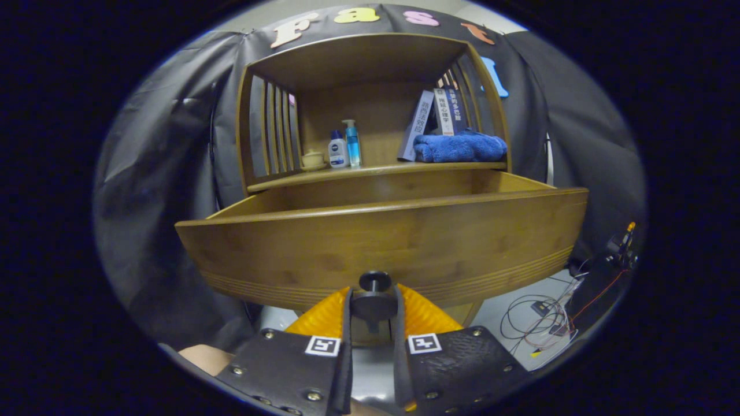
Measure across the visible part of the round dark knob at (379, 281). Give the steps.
Real size ≈ 2.7 cm
Endpoints: (359, 281), (391, 281)
Apparent size = 391 − 359 = 32 px
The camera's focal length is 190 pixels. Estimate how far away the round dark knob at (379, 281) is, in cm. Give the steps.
Distance = focal length × real size / apparent size = 190 × 2.7 / 32 = 16.0 cm
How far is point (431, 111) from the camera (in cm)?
46.6
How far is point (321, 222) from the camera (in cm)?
14.5
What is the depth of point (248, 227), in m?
0.147
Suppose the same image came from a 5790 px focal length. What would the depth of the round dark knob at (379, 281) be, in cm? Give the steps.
Distance = focal length × real size / apparent size = 5790 × 2.7 / 32 = 488.5 cm
